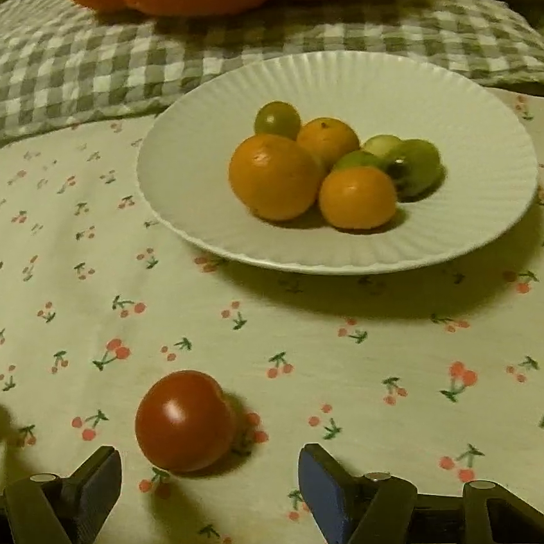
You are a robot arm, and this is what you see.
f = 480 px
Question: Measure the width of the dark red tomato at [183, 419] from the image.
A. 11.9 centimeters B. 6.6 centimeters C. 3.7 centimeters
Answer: C. 3.7 centimeters

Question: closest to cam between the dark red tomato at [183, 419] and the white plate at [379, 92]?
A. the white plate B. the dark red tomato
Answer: B. the dark red tomato

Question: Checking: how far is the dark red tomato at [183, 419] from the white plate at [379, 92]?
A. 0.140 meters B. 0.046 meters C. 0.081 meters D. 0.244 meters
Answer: D. 0.244 meters

